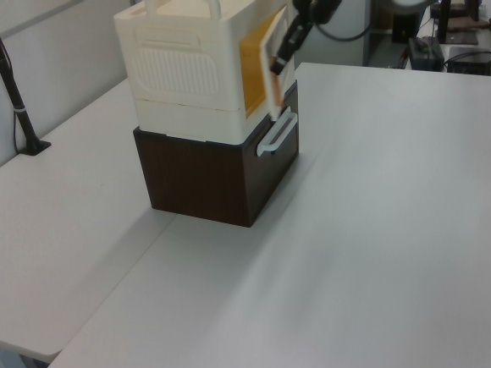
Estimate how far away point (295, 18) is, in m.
0.925
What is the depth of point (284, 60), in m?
0.949
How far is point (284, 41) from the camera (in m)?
0.883
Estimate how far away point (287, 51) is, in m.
0.905
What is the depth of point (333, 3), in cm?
85.9
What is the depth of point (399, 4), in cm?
74.7
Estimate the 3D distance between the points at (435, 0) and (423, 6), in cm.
1.8
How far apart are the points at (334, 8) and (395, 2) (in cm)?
14.9
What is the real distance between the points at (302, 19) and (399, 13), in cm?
17.6
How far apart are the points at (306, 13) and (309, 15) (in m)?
0.006
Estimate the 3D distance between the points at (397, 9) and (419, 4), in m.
0.032
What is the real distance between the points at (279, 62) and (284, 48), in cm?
5.3
